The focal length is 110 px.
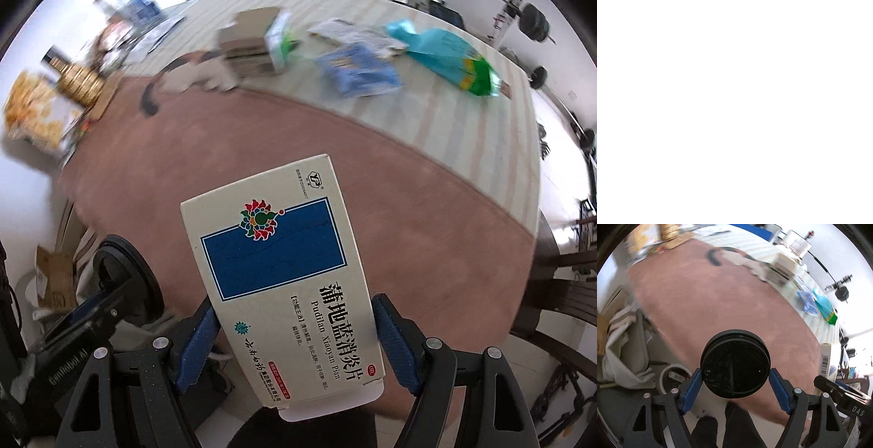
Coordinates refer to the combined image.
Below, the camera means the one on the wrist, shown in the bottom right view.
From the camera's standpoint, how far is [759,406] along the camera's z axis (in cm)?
21.4

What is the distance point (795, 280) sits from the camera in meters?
0.360

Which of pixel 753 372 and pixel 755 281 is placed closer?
pixel 753 372

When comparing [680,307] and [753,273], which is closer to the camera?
[680,307]

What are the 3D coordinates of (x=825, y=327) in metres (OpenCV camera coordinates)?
(0.408, -0.060, 0.355)

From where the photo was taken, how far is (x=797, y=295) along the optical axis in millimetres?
328

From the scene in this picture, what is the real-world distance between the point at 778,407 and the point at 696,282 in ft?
1.269

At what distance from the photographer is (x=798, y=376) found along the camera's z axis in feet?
0.834

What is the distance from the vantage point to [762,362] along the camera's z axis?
106mm

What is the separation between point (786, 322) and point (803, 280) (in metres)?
0.350

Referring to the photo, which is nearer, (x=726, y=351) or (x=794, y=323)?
(x=726, y=351)

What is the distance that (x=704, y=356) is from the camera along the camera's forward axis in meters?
0.108

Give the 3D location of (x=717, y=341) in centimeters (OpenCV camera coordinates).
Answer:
(-1.9, 0.1, 10.8)

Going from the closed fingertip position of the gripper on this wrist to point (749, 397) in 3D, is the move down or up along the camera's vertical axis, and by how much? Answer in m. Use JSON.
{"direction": "down", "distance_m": 0.090}

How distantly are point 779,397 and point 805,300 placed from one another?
14.49 inches

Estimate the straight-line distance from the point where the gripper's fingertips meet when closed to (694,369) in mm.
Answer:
106

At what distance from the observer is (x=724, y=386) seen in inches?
4.27

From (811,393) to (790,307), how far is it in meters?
0.299

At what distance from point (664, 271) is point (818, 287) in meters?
0.756

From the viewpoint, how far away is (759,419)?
2.713 feet

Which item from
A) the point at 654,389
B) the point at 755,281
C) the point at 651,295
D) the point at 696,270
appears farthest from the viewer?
the point at 654,389

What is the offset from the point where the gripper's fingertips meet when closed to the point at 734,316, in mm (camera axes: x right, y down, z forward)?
(-3, -88, 106)

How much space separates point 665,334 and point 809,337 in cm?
40.5

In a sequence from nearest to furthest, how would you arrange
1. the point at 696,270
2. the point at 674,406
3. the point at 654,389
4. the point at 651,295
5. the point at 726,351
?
the point at 674,406 → the point at 726,351 → the point at 651,295 → the point at 696,270 → the point at 654,389

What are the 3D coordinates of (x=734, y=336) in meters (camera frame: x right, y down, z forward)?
(-0.001, -0.005, 0.107)

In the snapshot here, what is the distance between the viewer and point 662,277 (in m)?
0.207

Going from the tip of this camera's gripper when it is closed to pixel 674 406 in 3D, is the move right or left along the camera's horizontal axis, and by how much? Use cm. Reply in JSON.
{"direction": "left", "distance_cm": 4.3}
